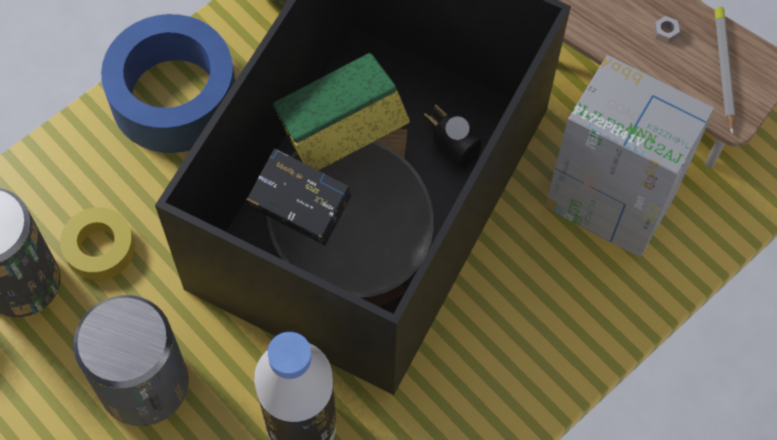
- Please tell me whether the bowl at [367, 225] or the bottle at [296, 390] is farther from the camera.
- the bowl
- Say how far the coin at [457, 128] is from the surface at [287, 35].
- 17.6 cm
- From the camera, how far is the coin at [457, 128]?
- 119.1 cm
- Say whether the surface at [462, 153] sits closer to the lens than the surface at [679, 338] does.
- yes
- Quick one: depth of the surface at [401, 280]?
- 110.9 cm
